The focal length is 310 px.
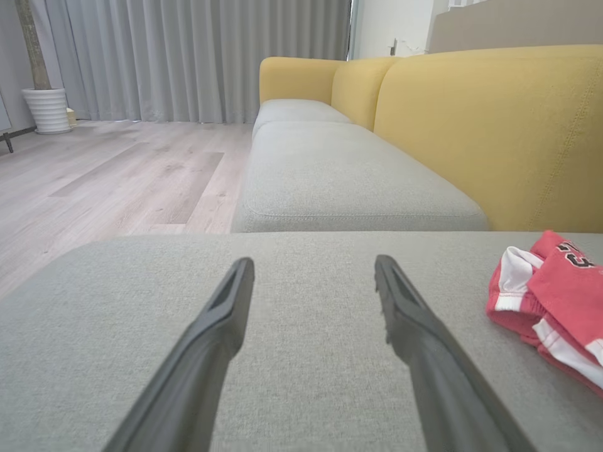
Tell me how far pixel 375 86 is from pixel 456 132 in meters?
0.856

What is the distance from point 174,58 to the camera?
130.22 inches

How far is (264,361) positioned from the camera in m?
0.242

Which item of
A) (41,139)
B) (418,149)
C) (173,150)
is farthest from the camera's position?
(41,139)

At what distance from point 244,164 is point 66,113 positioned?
2007mm

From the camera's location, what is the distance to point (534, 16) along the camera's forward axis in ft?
3.136

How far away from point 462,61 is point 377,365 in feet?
3.251

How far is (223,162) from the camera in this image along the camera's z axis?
214.7 cm

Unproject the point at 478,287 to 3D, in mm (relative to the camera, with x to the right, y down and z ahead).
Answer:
(194, 68, 325)

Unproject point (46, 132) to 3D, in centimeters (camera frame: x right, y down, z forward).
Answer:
(-230.2, -84.9, 279.1)

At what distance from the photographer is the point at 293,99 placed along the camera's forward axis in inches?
106.74

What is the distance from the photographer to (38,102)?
266.7cm

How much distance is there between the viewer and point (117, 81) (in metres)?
3.370

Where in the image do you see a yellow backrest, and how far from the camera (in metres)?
(532,132), 0.610 metres

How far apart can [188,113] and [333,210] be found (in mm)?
3455

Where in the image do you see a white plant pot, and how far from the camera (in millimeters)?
[48,109], 2711 millimeters

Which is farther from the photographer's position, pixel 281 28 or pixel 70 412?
pixel 281 28

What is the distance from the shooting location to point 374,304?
301 millimetres

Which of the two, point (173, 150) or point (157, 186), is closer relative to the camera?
point (157, 186)
